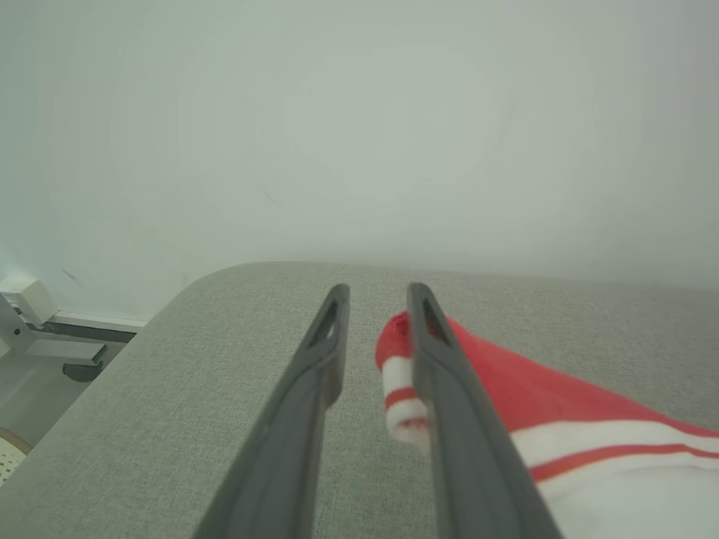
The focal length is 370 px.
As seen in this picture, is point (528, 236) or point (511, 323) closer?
point (511, 323)

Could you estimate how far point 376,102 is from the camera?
16.80 inches

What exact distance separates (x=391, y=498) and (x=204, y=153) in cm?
48.3

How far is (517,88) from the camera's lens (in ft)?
1.270

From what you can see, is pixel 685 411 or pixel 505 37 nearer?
pixel 685 411

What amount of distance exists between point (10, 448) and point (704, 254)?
1.012 meters

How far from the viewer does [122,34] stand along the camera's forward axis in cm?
45.1

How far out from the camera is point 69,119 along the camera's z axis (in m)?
0.527

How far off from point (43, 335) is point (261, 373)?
0.838m

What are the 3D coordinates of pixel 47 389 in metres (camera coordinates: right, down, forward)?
(-0.668, 0.257, 0.759)

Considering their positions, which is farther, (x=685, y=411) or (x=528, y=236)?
(x=528, y=236)

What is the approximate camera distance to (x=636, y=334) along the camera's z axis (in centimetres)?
30.1

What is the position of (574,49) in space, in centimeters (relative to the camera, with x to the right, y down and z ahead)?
(21.7, -22.4, 35.8)

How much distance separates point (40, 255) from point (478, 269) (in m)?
0.804

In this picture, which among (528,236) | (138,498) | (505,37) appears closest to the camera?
(138,498)

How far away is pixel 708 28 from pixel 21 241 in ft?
3.476

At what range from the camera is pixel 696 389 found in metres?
0.244

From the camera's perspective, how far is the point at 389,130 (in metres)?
0.439

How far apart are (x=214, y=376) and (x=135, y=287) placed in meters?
0.495

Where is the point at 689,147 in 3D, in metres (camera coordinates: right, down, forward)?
(0.361, -0.135, 0.374)

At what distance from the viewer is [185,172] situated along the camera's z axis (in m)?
0.530

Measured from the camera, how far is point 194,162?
519mm

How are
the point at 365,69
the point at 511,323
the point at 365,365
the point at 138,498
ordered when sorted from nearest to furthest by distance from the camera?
the point at 138,498 → the point at 365,365 → the point at 511,323 → the point at 365,69
